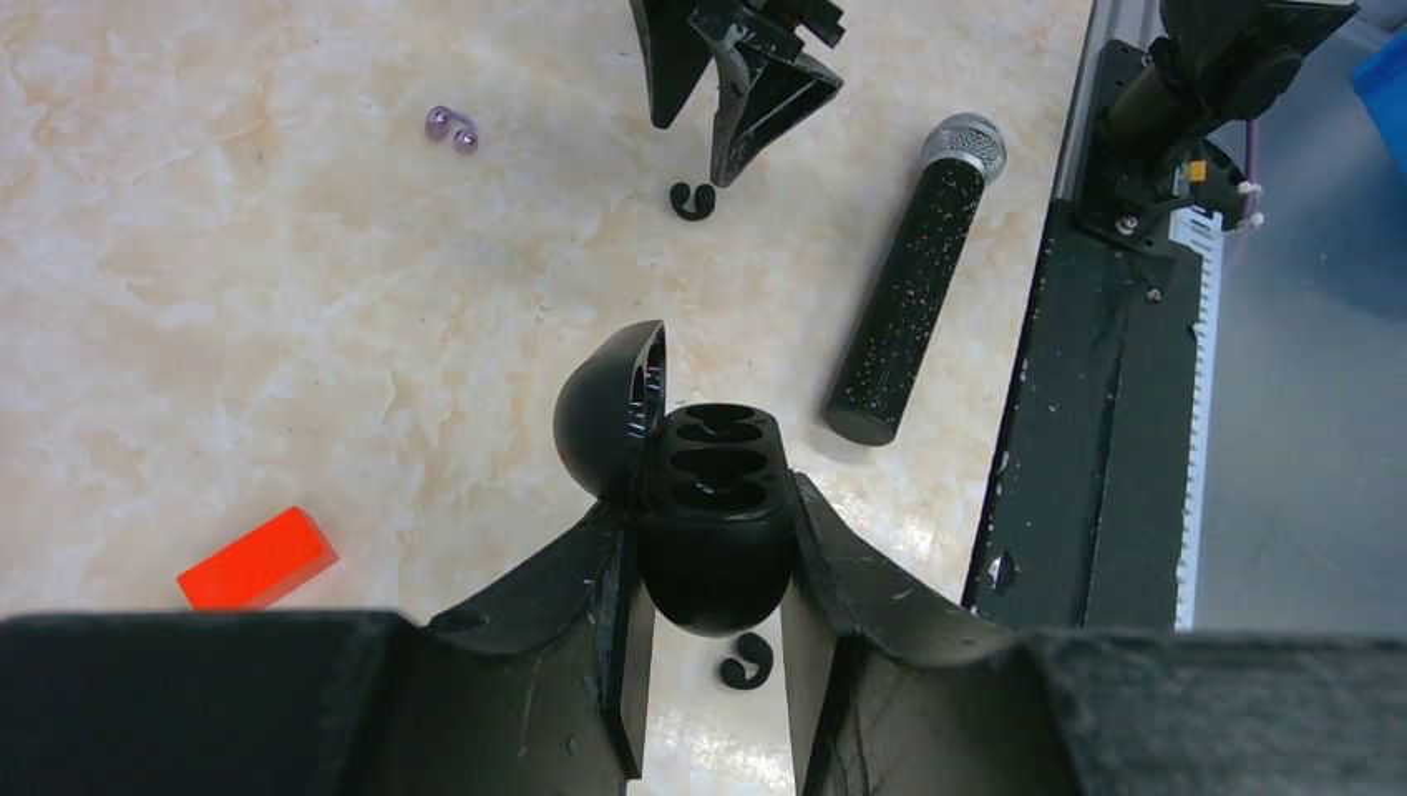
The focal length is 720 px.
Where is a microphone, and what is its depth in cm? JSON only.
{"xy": [964, 150], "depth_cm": 43.4}
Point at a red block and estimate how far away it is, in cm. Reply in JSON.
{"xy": [281, 554], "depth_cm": 29.3}
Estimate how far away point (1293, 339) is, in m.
0.492
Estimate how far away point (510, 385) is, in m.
0.366
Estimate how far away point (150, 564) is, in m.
0.303
